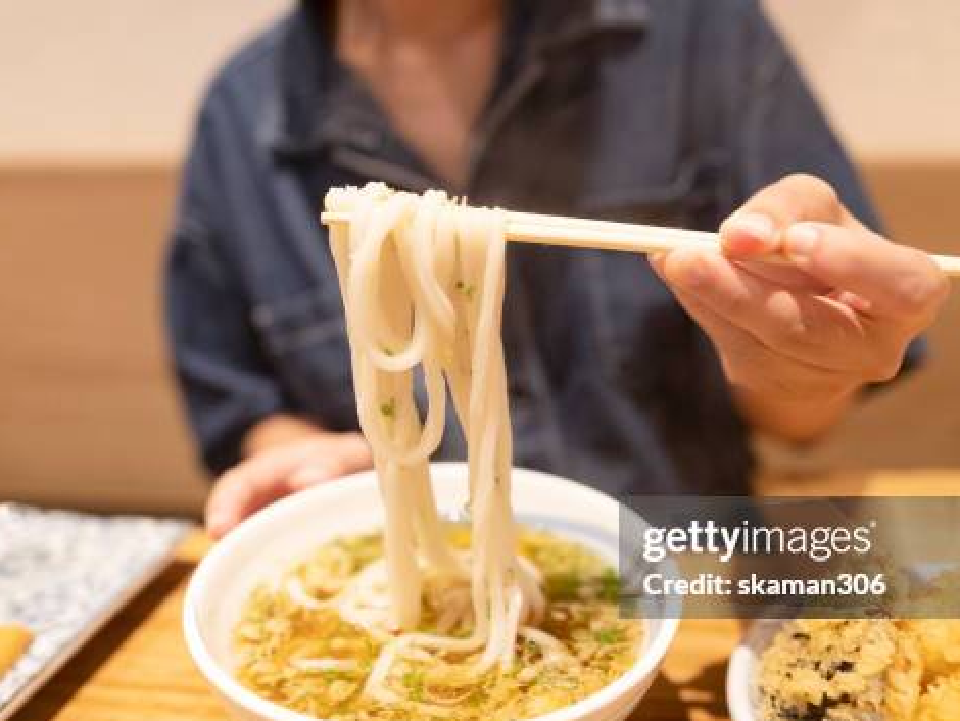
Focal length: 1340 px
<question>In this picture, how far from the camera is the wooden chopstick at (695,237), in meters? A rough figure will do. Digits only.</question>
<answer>0.41</answer>
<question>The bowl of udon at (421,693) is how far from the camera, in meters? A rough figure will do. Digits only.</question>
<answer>0.42</answer>
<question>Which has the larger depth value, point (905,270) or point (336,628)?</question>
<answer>point (336,628)</answer>
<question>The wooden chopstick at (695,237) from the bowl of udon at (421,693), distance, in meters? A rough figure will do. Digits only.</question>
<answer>0.16</answer>
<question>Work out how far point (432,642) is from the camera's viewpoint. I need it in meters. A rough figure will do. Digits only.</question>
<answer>0.45</answer>
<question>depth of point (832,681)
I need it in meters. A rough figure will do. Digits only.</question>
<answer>0.39</answer>
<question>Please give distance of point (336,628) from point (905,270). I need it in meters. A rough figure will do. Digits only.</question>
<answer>0.22</answer>
